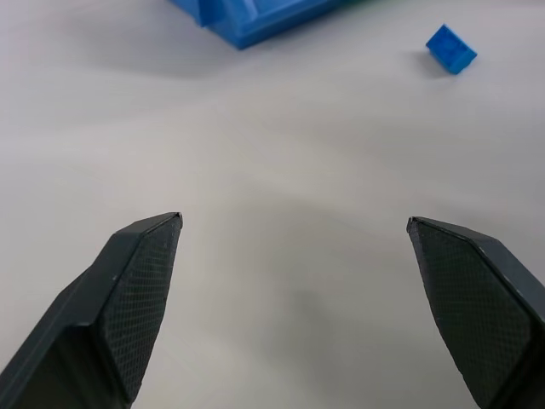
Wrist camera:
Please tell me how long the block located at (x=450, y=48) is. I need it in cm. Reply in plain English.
Estimated 3.1 centimeters.
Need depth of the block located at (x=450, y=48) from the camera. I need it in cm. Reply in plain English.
The block located at (x=450, y=48) sits about 20.9 centimeters away.
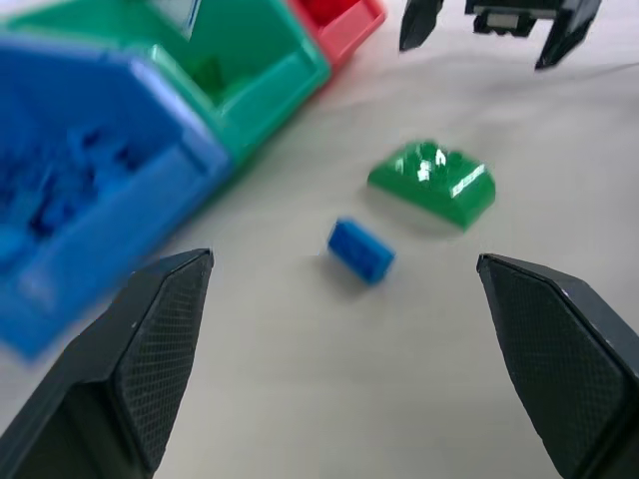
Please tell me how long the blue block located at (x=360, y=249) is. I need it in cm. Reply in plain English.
Estimated 3.2 centimeters.
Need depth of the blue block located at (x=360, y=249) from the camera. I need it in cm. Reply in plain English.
The blue block located at (x=360, y=249) sits about 17.4 centimeters away.
